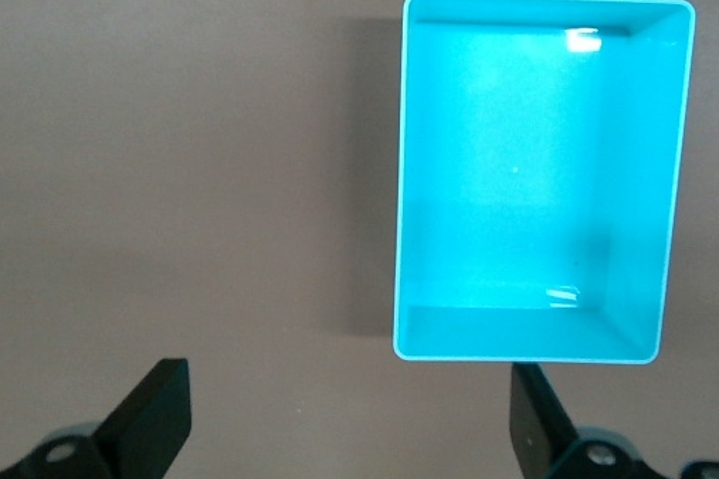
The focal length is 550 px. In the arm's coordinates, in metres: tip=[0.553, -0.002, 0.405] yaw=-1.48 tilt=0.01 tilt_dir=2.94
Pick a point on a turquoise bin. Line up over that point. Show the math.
Turquoise bin: pixel (545, 101)
Spot straight below the gripper: (378, 185)
Offset right in the image ≈ 0.166 m
Offset up in the image ≈ 0.083 m
Image right, in the arm's axes = (cos(yaw), sin(yaw)) = (cos(-1.48), sin(-1.48)) = (0.091, -0.996)
Image up, in the arm's axes = (-sin(yaw), cos(yaw)) = (0.996, 0.091)
Move = offset right × image right + offset up × image up = 0.166 × (0.091, -0.996) + 0.083 × (0.996, 0.091) = (0.098, -0.158) m
New position = tip + move = (0.553, -0.002) + (0.098, -0.158) = (0.651, -0.160) m
Length of the move = √(0.098² + (-0.158)²) = 0.186 m
Lined up to begin with (within 0.02 m)? 0.186 ≥ 0.02, so no
